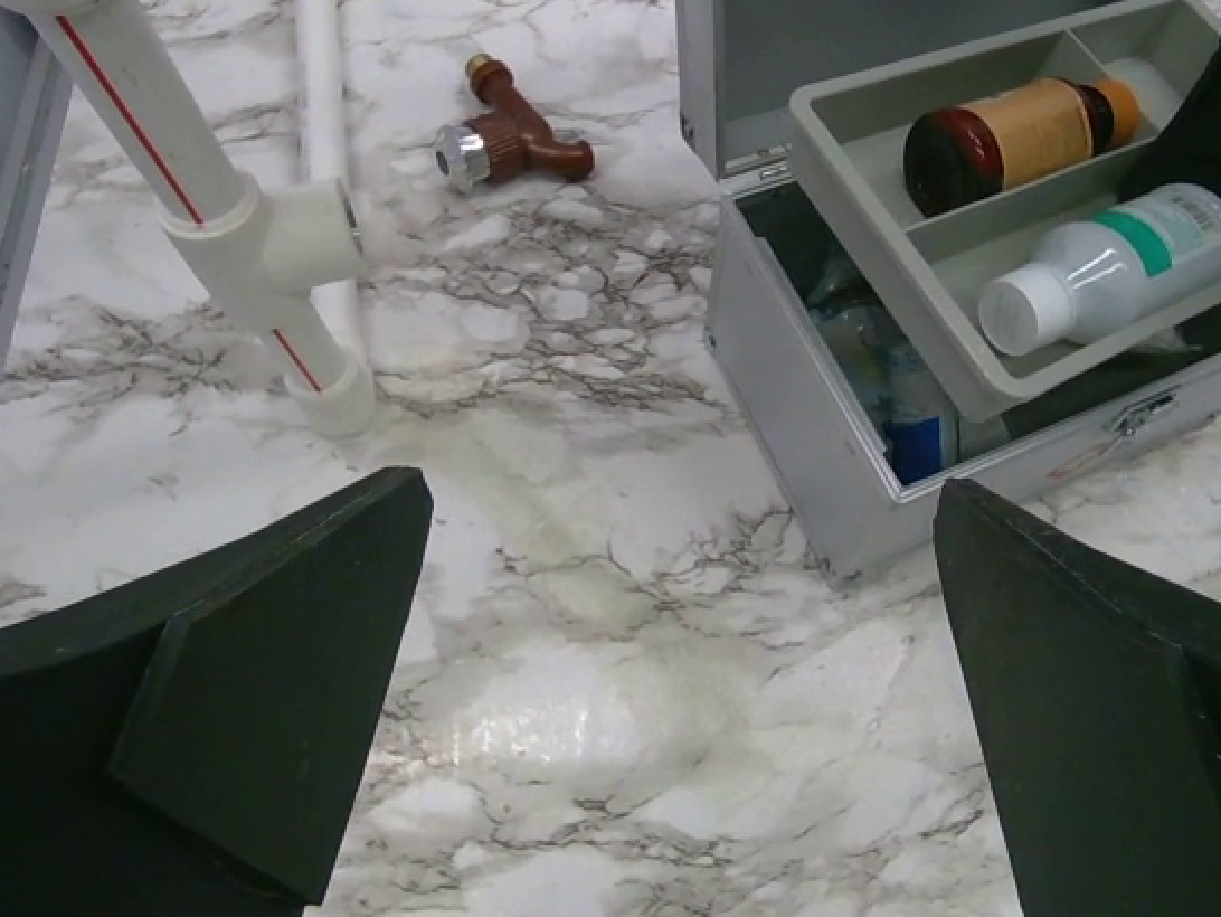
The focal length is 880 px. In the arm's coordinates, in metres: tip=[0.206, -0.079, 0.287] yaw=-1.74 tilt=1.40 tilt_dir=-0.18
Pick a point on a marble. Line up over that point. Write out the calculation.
Marble: at (647, 716)
Spot straight below the gripper: (648, 743)
Error right in the picture ≈ -0.001 m
Error up in the picture ≈ 0.012 m
Picture right, in the arm's axes = (cos(yaw), sin(yaw)) = (cos(-1.74), sin(-1.74)) = (-0.168, -0.986)
Picture up, in the arm's axes = (-sin(yaw), cos(yaw)) = (0.986, -0.168)
Move = error right * picture right + error up * picture up = -0.001 * (-0.168, -0.986) + 0.012 * (0.986, -0.168) = (0.012, -0.001) m
Goal = tip + move = (0.206, -0.079) + (0.012, -0.001) = (0.218, -0.080) m
Length of the move = sqrt(0.012^2 + (-0.001)^2) = 0.012 m
Lined up to begin with (within 0.02 m)? 0.012 < 0.02, so yes
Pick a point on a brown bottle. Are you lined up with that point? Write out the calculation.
Brown bottle: at (976, 150)
Spot straight below the gripper: (648, 743)
Error right in the picture ≈ 0.111 m
Error up in the picture ≈ 0.179 m
Picture right, in the arm's axes = (cos(yaw), sin(yaw)) = (cos(-1.74), sin(-1.74)) = (-0.168, -0.986)
Picture up, in the arm's axes = (-sin(yaw), cos(yaw)) = (0.986, -0.168)
Move = error right * picture right + error up * picture up = 0.111 * (-0.168, -0.986) + 0.179 * (0.986, -0.168) = (0.158, -0.140) m
Goal = tip + move = (0.206, -0.079) + (0.158, -0.140) = (0.364, -0.219) m
Length of the move = sqrt(0.158^2 + (-0.140)^2) = 0.211 m
Lined up (within 0.02 m)? 0.211 >= 0.02, so no
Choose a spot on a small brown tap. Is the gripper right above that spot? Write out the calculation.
Small brown tap: at (504, 144)
Spot straight below the gripper: (648, 743)
Error right in the picture ≈ -0.095 m
Error up in the picture ≈ 0.321 m
Picture right, in the arm's axes = (cos(yaw), sin(yaw)) = (cos(-1.74), sin(-1.74)) = (-0.168, -0.986)
Picture up, in the arm's axes = (-sin(yaw), cos(yaw)) = (0.986, -0.168)
Move = error right * picture right + error up * picture up = -0.095 * (-0.168, -0.986) + 0.321 * (0.986, -0.168) = (0.332, 0.040) m
Goal = tip + move = (0.206, -0.079) + (0.332, 0.040) = (0.538, -0.039) m
Length of the move = sqrt(0.332^2 + 0.040^2) = 0.334 m
Lined up (within 0.02 m)? 0.334 >= 0.02, so no
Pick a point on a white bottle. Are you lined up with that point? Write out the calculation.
White bottle: at (1110, 269)
Spot straight below the gripper: (648, 743)
Error right in the picture ≈ 0.150 m
Error up in the picture ≈ 0.126 m
Picture right, in the arm's axes = (cos(yaw), sin(yaw)) = (cos(-1.74), sin(-1.74)) = (-0.168, -0.986)
Picture up, in the arm's axes = (-sin(yaw), cos(yaw)) = (0.986, -0.168)
Move = error right * picture right + error up * picture up = 0.150 * (-0.168, -0.986) + 0.126 * (0.986, -0.168) = (0.099, -0.169) m
Goal = tip + move = (0.206, -0.079) + (0.099, -0.169) = (0.305, -0.248) m
Length of the move = sqrt(0.099^2 + (-0.169)^2) = 0.196 m
Lined up (within 0.02 m)? 0.196 >= 0.02, so no
